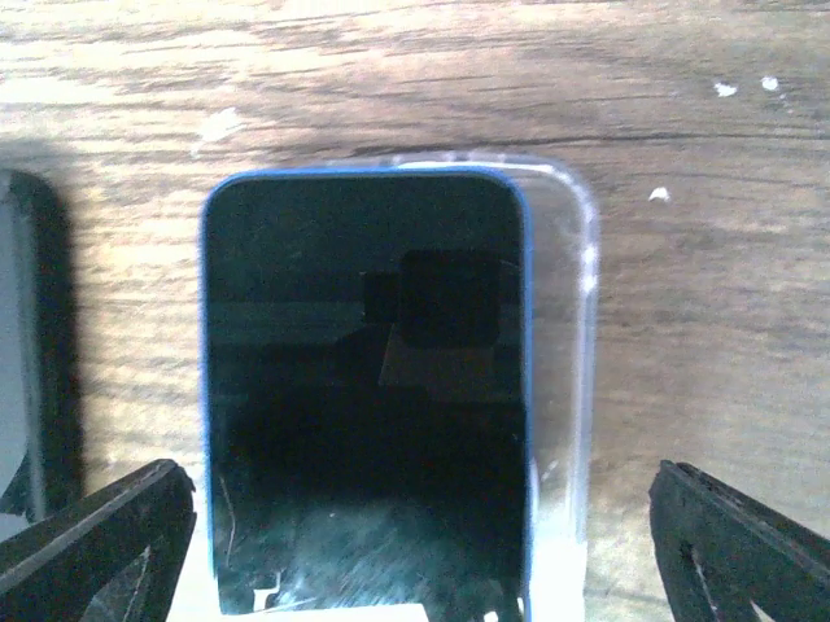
1. How far must I translate sideways so my jaws align with the phone at pixel (39, 388) (centimeters)?
Left by 10.0 centimeters
2. What's the distance to the phone at pixel (39, 388) from the camera position (centimeters)?
About 13.2 centimeters
